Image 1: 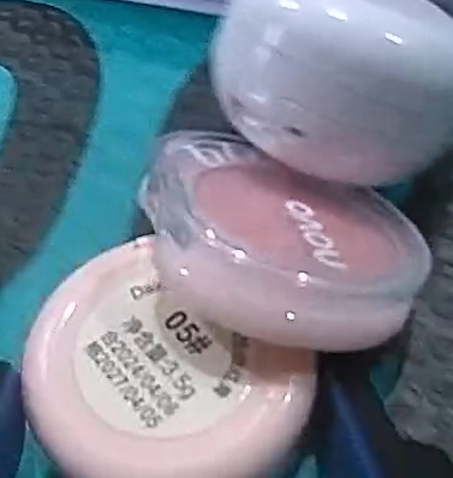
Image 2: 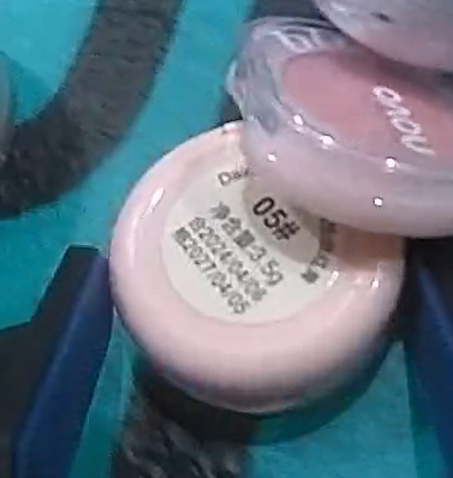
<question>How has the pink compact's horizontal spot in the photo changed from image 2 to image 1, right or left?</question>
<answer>left</answer>
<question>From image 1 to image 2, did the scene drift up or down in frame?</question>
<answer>up</answer>
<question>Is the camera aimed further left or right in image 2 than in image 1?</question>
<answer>left</answer>
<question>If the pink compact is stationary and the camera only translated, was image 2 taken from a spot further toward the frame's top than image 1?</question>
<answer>no</answer>
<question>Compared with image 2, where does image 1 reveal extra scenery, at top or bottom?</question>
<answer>top</answer>
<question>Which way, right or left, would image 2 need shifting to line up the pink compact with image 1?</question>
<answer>left</answer>
